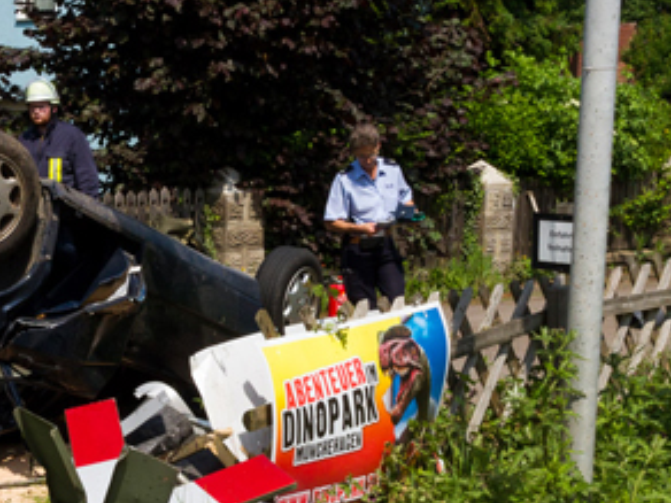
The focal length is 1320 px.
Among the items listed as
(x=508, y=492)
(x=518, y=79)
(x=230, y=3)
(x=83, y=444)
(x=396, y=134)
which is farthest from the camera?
(x=518, y=79)

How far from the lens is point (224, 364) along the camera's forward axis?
190 inches

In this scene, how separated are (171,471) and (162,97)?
28.0 ft

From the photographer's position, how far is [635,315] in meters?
7.72

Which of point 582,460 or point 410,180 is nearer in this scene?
point 582,460

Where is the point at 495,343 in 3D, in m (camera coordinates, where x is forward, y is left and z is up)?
(6.25, -0.71, -0.42)

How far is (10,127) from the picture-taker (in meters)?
12.4

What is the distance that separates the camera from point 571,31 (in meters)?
23.0

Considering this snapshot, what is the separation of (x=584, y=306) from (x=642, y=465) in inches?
28.7

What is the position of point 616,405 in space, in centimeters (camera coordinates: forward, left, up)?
(613, -121, -68)

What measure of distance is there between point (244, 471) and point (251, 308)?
2.73 metres

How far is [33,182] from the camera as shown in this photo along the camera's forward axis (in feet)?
19.6

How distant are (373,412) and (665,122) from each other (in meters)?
16.3

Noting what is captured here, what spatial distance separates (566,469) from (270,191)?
7961 mm

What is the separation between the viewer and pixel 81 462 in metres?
4.30

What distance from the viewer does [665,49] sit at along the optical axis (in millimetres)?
45412

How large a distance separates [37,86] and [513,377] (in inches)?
165

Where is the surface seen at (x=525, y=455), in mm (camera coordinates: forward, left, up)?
(5381, -725, -804)

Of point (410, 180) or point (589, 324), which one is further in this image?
point (410, 180)

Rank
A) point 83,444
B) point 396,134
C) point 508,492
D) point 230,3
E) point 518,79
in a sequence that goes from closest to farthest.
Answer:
point 83,444 → point 508,492 → point 230,3 → point 396,134 → point 518,79

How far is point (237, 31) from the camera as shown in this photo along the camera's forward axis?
11.6 m

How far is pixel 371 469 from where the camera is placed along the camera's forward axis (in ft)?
17.7

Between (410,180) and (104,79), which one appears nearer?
(104,79)
